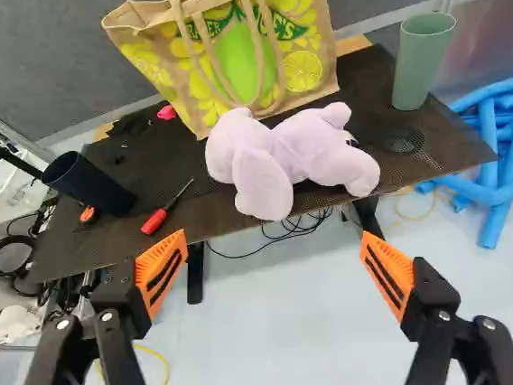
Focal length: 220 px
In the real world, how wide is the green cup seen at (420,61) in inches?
approx. 3.2 inches

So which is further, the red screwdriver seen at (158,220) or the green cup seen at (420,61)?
the red screwdriver

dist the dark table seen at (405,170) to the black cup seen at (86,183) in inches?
approx. 25.9 inches

